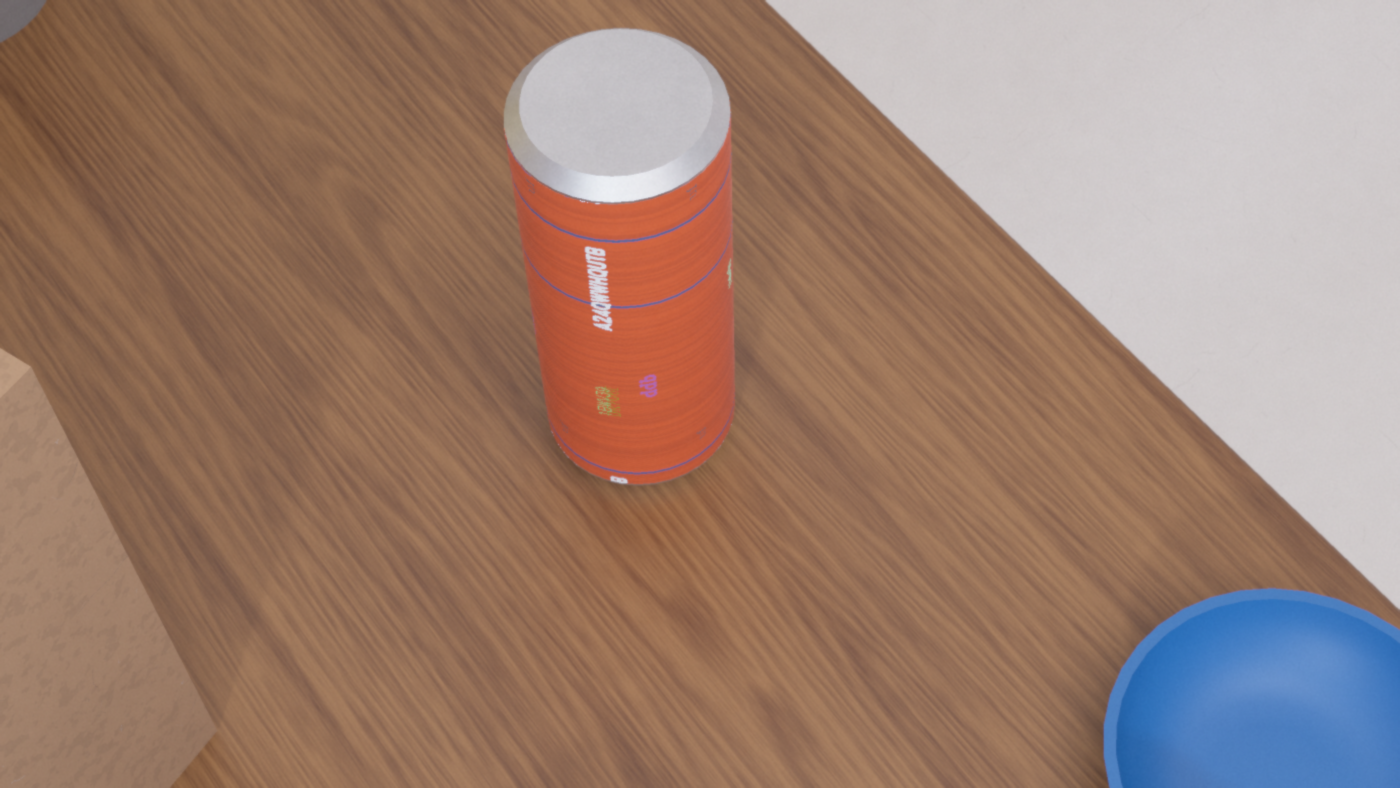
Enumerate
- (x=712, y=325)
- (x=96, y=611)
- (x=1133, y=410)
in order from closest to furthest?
(x=96, y=611) < (x=712, y=325) < (x=1133, y=410)

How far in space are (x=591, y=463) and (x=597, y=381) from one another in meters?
0.044

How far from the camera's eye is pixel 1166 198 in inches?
69.75

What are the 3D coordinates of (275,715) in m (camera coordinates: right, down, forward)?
(-0.111, 0.084, 0.556)

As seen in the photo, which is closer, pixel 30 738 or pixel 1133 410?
pixel 30 738

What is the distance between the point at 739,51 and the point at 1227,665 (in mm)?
254

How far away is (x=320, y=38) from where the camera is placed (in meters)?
0.686

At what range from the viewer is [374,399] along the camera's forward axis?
0.609 meters

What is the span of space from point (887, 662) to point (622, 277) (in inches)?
5.18

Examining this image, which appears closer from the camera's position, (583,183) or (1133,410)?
(583,183)

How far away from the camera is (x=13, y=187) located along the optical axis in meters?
0.655

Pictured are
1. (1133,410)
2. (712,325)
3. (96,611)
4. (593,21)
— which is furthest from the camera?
(593,21)

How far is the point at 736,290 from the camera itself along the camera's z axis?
62.8cm

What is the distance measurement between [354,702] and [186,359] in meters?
0.124

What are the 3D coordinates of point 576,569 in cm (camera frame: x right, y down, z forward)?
(-3.4, 4.8, 57.8)

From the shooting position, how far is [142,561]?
22.91 inches

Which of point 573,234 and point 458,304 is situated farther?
point 458,304

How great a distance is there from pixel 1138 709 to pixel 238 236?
0.301 meters

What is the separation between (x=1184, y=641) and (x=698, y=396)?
14.0 cm

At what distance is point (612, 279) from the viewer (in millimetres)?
507

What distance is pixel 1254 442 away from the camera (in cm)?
164.0

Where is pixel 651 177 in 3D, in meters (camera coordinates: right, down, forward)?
(-0.011, -0.049, 0.481)

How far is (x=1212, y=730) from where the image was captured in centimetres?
54.3
